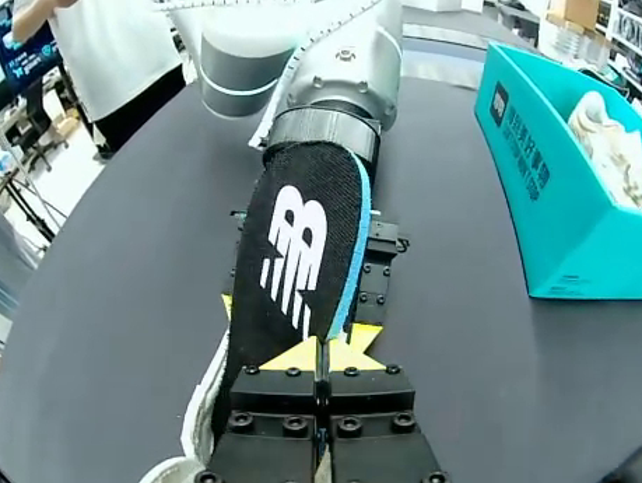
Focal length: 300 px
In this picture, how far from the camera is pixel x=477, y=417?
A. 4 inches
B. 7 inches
B.

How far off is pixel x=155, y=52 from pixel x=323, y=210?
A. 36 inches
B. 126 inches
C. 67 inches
A.

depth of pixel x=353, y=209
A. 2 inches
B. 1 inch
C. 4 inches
C.

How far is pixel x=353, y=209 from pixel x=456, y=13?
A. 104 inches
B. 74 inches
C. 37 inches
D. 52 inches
B.

